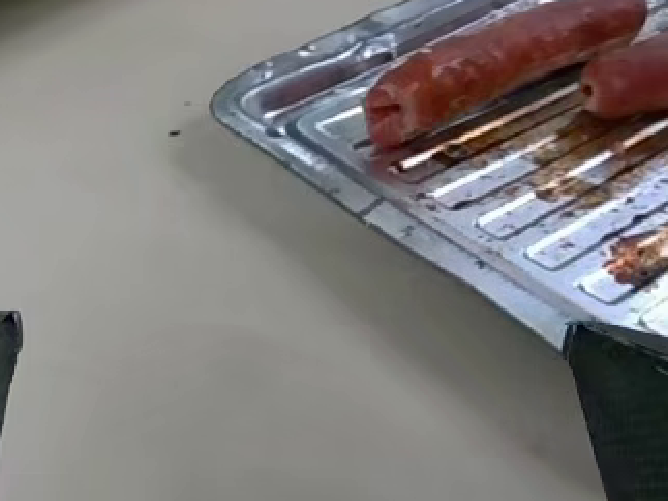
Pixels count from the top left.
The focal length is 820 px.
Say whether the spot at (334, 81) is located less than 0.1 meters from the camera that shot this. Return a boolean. false
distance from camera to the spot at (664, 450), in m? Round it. 0.08 meters
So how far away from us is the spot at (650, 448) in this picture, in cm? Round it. 9 centimeters
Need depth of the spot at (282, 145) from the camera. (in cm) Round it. 19 centimeters
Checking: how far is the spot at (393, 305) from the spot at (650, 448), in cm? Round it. 8 centimeters
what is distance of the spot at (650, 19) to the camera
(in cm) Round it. 25 centimeters
